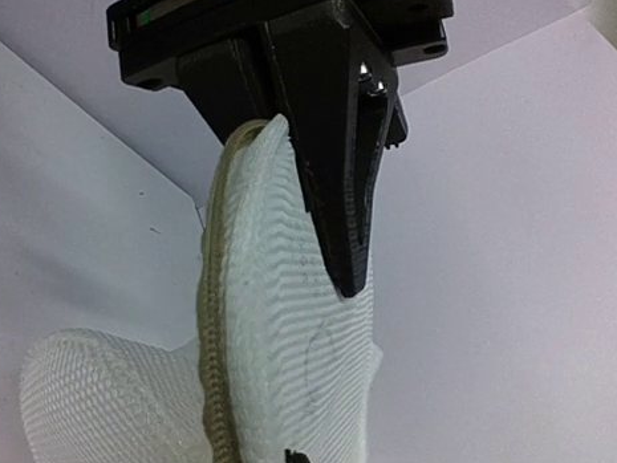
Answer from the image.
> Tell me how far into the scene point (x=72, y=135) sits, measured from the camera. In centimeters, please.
49.5
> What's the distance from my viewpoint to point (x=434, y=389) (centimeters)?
65.9
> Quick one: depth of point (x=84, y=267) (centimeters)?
39.7
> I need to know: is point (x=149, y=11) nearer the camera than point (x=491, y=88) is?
yes
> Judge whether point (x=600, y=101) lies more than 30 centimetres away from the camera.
yes
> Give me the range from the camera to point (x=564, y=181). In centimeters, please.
71.3
